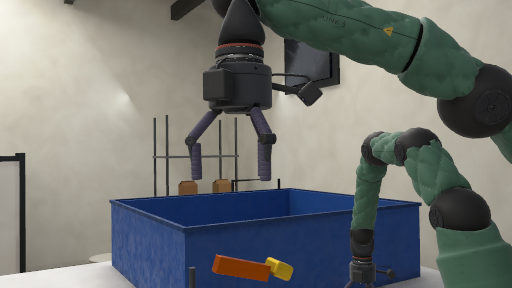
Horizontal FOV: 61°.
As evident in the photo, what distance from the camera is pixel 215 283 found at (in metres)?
1.846

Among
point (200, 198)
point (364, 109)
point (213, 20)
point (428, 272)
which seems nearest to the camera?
point (428, 272)

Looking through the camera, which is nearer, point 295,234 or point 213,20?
point 295,234

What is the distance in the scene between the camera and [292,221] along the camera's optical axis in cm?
206.0

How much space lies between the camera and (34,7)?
17.346 feet

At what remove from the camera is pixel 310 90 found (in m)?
0.561

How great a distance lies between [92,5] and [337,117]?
11.513ft

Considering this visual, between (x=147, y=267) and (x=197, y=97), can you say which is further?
(x=197, y=97)

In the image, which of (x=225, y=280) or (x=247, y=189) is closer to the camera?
(x=225, y=280)

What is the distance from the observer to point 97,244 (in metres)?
5.608

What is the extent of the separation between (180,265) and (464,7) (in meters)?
2.868

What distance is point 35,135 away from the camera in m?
5.264

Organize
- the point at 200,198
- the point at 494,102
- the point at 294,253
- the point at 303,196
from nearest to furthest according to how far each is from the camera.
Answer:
the point at 494,102, the point at 294,253, the point at 200,198, the point at 303,196

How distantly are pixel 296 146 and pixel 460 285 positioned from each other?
4.310 m

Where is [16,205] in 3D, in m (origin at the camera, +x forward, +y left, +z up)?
(4.116, 2.263, -0.581)

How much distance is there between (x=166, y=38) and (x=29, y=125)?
2137 millimetres

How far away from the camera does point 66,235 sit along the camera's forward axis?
213.37 inches

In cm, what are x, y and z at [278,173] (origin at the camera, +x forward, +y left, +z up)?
(546.2, -28.2, -37.0)

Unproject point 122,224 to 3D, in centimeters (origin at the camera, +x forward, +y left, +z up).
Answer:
(262.7, 80.5, -48.6)

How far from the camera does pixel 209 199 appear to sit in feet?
10.528

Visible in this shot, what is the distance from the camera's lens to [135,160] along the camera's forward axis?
588.5 centimetres

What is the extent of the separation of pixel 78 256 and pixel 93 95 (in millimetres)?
2052

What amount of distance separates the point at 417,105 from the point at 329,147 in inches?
46.39
